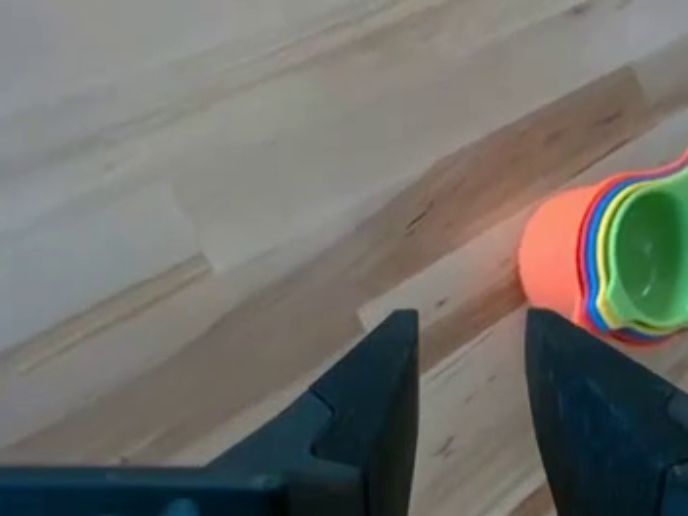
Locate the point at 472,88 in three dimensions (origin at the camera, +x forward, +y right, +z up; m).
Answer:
(0.322, 0.067, 0.088)

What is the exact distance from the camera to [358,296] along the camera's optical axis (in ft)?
0.969

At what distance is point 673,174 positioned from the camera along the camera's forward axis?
0.291 metres

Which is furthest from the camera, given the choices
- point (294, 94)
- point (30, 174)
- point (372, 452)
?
point (294, 94)

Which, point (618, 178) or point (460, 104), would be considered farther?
point (460, 104)

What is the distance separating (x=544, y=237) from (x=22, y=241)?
0.223 m

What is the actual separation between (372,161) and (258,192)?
2.23 inches

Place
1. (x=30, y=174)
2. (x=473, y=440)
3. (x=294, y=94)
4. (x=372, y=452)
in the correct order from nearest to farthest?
(x=372, y=452) → (x=30, y=174) → (x=294, y=94) → (x=473, y=440)

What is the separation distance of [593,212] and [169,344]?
0.629ft

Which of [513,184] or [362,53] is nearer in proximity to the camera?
[362,53]

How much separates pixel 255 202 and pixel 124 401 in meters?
0.094

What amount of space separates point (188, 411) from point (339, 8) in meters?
0.191

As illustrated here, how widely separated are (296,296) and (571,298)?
4.91 inches

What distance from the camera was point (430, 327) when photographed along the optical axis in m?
0.308

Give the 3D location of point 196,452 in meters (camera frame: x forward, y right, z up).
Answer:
(0.267, -0.058, -0.078)

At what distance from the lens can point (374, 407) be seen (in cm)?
7.1

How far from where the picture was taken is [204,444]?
0.268 metres

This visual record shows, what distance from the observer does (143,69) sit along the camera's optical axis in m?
0.265

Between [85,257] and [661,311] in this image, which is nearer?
[85,257]

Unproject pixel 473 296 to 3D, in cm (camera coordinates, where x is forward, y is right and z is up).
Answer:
(31.7, 6.6, -1.9)

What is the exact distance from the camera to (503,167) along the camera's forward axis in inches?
12.88

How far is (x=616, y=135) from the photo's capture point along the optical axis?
35.8 centimetres

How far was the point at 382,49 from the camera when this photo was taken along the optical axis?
0.998 feet
